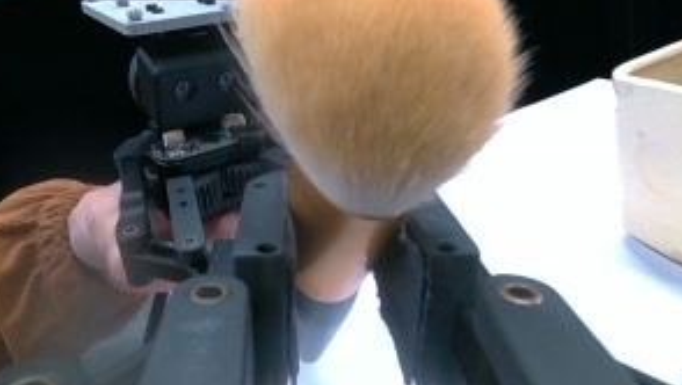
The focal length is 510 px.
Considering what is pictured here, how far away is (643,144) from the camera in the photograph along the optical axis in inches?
11.23

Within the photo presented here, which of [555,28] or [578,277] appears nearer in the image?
[578,277]

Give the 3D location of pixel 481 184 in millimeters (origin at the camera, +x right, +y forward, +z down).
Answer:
(118, 443, -7)

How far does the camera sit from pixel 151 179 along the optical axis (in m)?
0.198

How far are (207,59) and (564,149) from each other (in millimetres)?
358

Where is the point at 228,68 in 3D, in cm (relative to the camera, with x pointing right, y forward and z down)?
(-4.8, 20.9, -5.3)

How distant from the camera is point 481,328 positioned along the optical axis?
70 mm

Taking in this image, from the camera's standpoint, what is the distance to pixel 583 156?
1.446ft

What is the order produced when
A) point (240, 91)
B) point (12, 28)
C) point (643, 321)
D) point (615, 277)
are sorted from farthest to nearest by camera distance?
1. point (12, 28)
2. point (615, 277)
3. point (643, 321)
4. point (240, 91)

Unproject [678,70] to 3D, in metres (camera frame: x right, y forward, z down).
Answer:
(0.192, 0.306, -0.070)

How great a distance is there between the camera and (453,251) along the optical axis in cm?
7.5

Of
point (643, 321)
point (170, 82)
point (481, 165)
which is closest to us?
point (170, 82)

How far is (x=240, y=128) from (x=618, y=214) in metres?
0.273

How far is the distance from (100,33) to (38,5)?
10.0 centimetres

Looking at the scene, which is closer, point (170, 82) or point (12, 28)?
point (170, 82)

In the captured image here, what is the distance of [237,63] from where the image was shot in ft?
0.687

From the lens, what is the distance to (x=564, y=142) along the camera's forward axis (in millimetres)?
471

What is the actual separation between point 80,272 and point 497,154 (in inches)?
14.67

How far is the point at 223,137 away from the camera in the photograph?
0.214 metres

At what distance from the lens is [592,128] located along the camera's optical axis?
1.577 feet

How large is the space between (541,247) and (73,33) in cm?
74.7

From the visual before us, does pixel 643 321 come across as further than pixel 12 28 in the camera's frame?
No

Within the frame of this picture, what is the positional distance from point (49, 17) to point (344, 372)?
0.744 m
